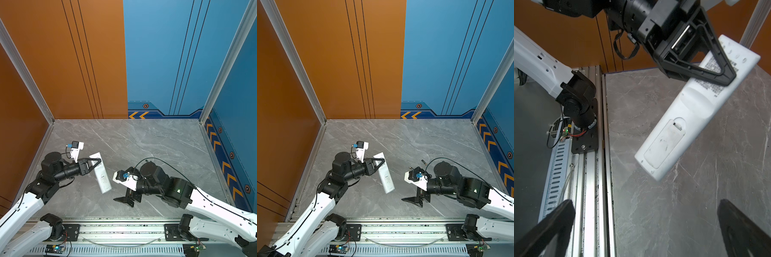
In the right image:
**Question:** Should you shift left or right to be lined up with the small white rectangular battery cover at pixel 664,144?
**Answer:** Right.

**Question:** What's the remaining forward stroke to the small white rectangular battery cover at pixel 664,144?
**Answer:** 9.0cm.

